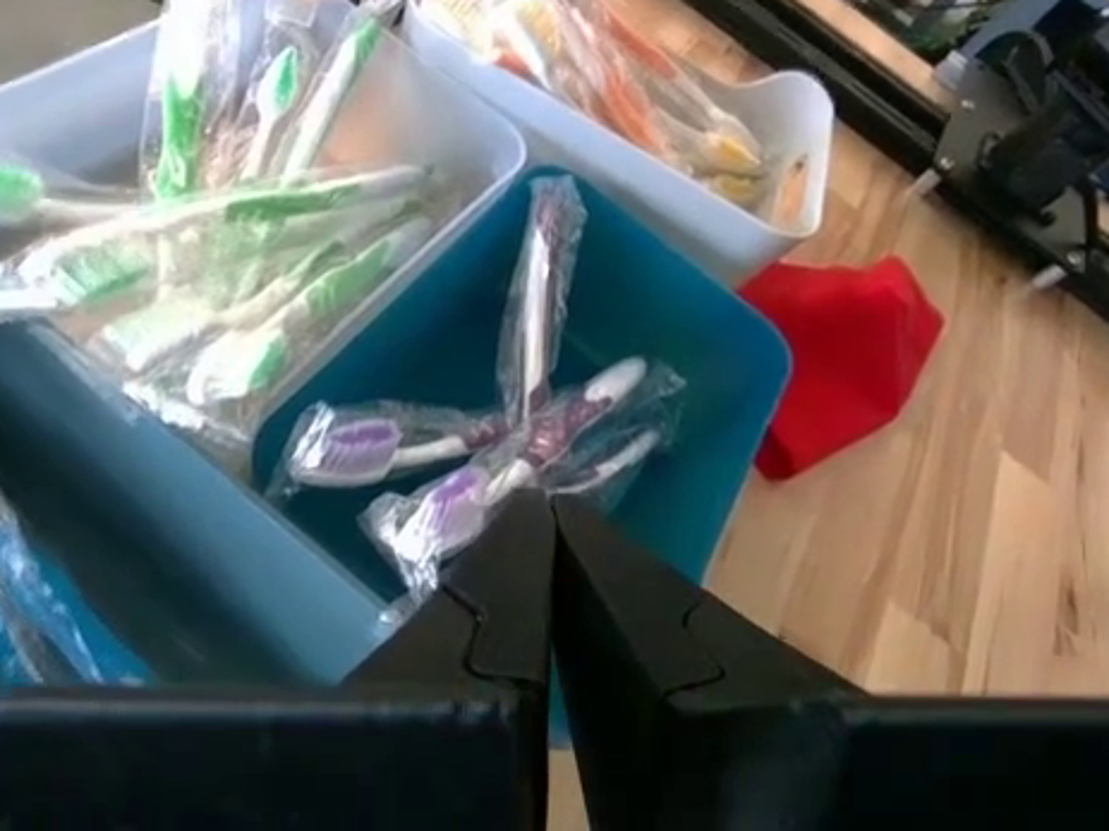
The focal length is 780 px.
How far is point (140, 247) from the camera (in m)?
0.206
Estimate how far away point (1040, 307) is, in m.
0.528
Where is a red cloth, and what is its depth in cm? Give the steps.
Position in the image: (858, 319)
Edges: (838, 268), (853, 440)
Size in the image = √((853 − 838)² + (440 − 268)²) = 173 px
True size ≈ 9.1 cm
Depth = focal length × true size / size in the image = 780 × 9.1 / 173 = 41.0 cm
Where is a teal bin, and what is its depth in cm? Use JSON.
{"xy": [219, 592], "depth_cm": 21.6}
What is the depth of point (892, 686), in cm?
32.4
